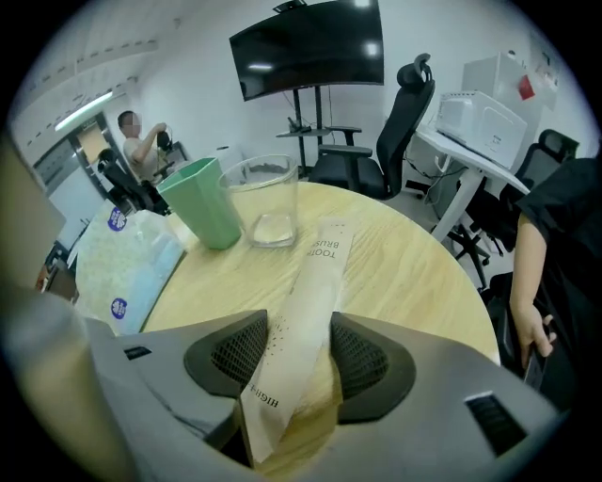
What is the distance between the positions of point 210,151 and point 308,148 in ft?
7.345

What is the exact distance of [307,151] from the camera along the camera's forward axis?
6.483ft

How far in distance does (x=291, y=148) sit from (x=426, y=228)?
229.2 centimetres

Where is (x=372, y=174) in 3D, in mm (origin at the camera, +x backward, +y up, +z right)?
(-1024, 595, 643)

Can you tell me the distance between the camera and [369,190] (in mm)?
928

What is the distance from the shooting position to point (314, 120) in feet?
5.127

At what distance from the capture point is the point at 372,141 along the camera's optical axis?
1558 millimetres

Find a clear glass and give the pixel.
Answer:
(266, 199)

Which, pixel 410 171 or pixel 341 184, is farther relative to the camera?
pixel 410 171

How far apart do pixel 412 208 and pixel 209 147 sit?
3.938m

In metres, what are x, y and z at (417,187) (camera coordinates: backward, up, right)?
(-1.741, 0.917, 1.907)

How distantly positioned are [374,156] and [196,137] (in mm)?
3585

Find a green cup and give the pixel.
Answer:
(202, 202)

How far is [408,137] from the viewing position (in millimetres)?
570

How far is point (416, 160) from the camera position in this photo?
57.04 inches

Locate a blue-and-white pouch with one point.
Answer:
[132,260]

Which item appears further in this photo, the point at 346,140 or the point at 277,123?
the point at 277,123

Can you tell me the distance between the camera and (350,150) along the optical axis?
0.601m

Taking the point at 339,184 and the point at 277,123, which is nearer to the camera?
the point at 339,184

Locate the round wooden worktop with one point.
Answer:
(413,264)

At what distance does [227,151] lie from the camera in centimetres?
219.3
